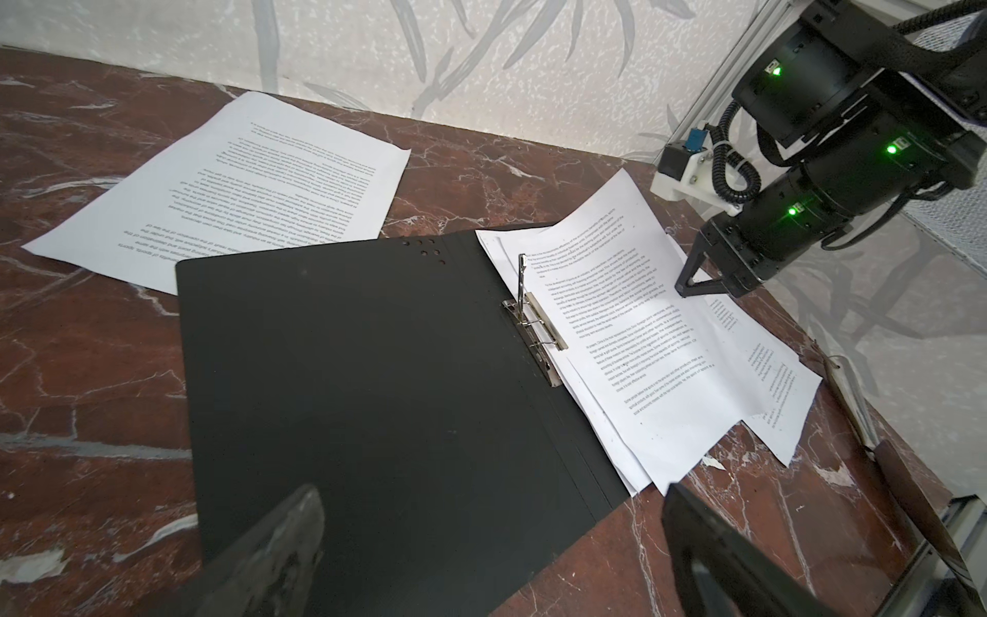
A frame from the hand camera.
Input: If a detector's box slid from the metal spine clip onto the folder by mistake, did it slide right or left?
Output: left
Input: If the gripper were directly over the folder but should be over the metal spine clip, which way should it shift to correct the error, right or left?
Output: right
